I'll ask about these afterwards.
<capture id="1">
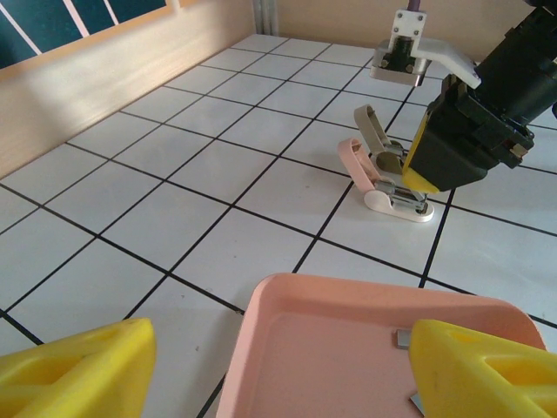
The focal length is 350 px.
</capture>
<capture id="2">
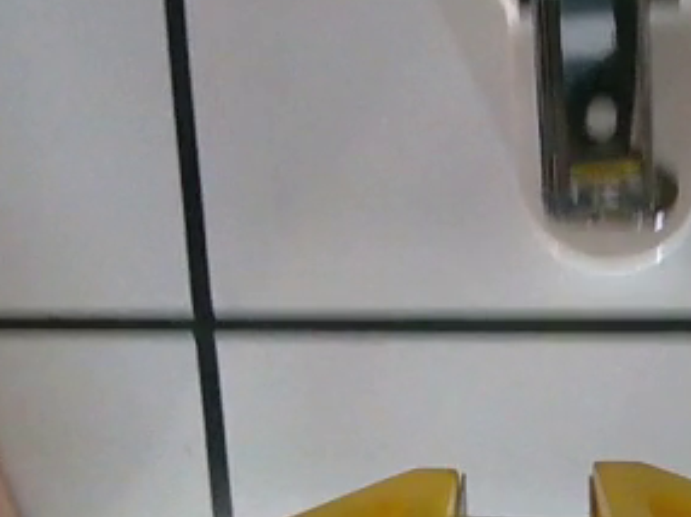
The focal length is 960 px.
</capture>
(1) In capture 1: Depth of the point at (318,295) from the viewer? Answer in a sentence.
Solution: The camera is 0.256m from the point at (318,295).
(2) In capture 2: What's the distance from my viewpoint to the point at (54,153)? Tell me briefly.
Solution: Maybe 0.177m.
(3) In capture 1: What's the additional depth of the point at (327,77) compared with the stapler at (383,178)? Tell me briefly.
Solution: About 0.241m.
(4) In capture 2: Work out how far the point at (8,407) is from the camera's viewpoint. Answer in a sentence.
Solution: The camera is 0.192m from the point at (8,407).
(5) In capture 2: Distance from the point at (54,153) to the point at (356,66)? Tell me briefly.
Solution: Approximately 0.059m.
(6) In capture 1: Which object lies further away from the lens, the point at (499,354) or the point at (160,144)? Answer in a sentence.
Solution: I think the point at (160,144).
